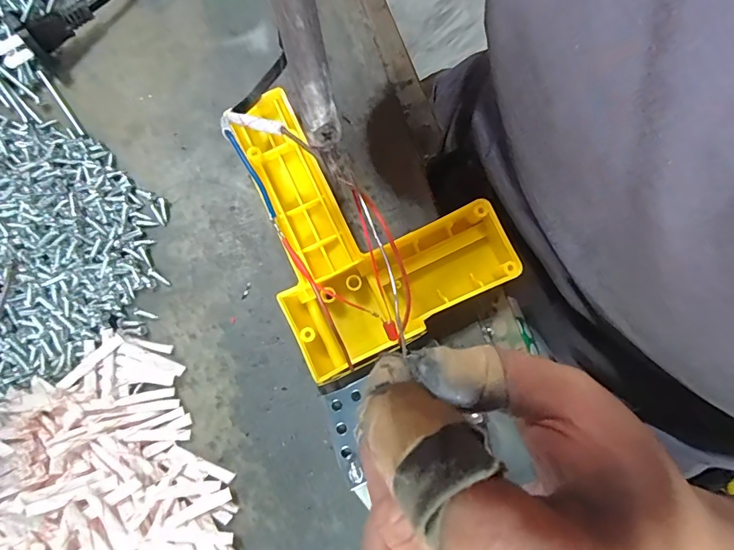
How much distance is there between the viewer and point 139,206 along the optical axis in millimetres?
265

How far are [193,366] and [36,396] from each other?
7.4 cm

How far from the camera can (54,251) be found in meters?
0.241

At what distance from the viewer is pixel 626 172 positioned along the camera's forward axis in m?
0.185

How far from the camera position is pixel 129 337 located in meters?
0.241

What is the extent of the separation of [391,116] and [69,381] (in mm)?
228

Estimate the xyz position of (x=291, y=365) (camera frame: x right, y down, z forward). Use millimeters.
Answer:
(-41, 49, 242)

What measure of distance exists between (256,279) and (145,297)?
0.064 meters

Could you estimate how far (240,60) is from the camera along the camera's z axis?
285 millimetres

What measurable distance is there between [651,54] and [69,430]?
303mm

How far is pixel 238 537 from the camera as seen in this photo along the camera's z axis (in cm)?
22.4

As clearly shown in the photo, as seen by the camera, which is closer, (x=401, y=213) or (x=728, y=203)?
(x=728, y=203)

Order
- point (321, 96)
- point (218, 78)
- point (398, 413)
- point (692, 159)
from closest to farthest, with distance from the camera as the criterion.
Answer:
point (398, 413) → point (321, 96) → point (692, 159) → point (218, 78)

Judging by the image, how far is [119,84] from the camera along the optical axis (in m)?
0.286

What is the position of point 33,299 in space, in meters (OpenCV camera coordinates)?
(-0.177, 0.013, 0.237)

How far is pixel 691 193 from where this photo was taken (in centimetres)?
16.7

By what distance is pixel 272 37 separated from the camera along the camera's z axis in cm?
28.3

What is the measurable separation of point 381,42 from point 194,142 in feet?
0.434

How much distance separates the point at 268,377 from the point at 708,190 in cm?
21.2

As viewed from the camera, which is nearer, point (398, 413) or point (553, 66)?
point (398, 413)

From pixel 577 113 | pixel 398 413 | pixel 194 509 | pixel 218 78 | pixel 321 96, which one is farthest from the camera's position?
pixel 218 78

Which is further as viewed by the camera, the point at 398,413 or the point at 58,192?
the point at 58,192

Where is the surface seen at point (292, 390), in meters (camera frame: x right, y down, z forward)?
(-0.040, 0.061, 0.238)
